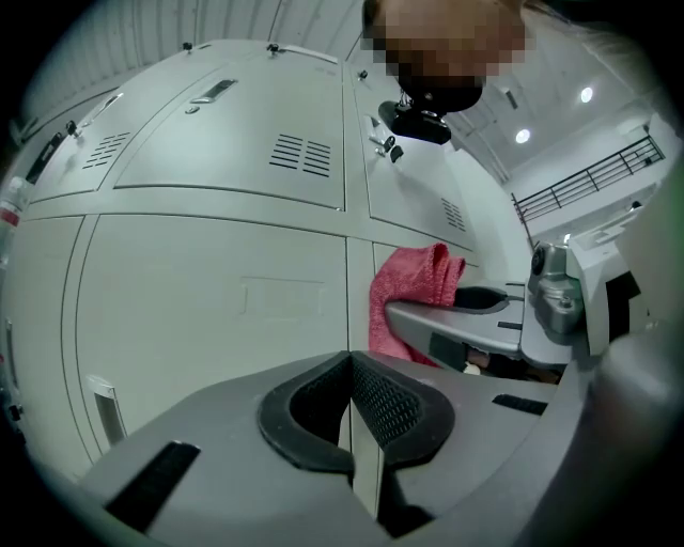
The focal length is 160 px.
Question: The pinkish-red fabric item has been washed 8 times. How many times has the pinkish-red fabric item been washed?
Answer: 8 times

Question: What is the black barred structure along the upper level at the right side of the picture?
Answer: Railing

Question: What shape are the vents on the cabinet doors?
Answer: The vents are thin, narrow slots arranged in rows.

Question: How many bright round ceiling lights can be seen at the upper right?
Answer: There are two bright round ceiling lights.

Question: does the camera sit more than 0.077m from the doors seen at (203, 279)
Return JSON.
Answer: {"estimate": true}

